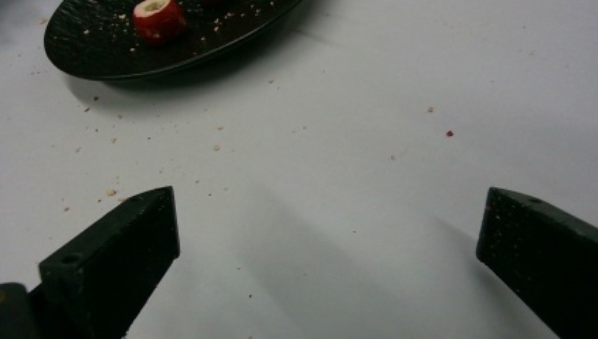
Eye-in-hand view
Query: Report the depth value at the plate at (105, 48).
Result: Around 8.0 inches.
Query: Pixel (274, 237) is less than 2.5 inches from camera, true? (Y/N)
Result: N.
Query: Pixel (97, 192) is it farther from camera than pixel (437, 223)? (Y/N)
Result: Y.
